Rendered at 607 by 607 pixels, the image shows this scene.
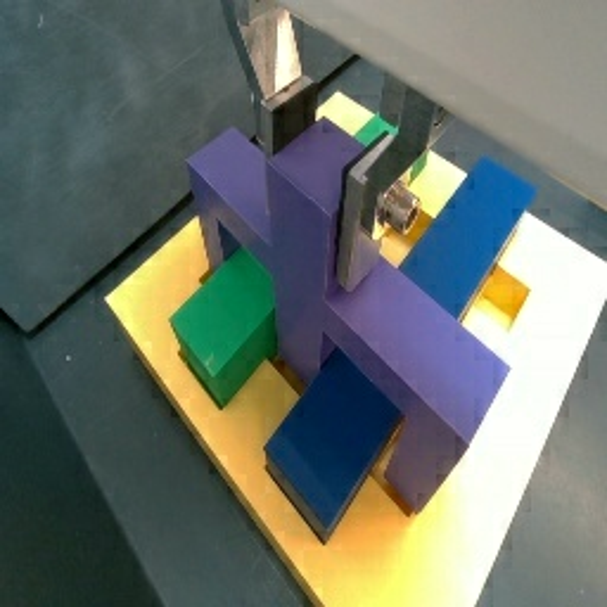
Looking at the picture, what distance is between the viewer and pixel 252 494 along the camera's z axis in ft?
0.583

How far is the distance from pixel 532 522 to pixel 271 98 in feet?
0.749

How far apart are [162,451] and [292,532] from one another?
113mm

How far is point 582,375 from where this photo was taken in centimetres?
25.8

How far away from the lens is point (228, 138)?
0.194 m

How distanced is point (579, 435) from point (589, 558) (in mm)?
57

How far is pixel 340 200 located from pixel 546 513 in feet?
0.672

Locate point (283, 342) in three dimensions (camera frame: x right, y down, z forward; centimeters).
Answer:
(-0.7, 1.5, 19.9)

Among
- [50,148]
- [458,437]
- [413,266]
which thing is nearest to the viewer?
[458,437]

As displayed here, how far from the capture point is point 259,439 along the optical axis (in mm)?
190

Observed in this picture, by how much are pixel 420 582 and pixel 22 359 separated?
27.8cm

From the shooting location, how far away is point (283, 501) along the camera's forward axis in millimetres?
175

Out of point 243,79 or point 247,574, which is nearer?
point 247,574

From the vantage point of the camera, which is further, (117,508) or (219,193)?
(117,508)

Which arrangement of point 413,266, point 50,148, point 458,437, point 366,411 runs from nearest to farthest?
point 458,437 → point 366,411 → point 413,266 → point 50,148

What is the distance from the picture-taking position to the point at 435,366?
5.24 inches

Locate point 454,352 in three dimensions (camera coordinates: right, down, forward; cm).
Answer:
(5.8, 1.3, 13.6)

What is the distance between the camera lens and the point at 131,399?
260mm

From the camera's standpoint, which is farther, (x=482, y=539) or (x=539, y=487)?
(x=539, y=487)

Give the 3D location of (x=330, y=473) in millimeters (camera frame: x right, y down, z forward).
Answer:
(14, 51, 152)

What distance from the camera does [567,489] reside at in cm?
22.4

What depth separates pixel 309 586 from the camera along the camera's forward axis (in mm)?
165

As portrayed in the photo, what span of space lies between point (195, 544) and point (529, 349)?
0.689 feet
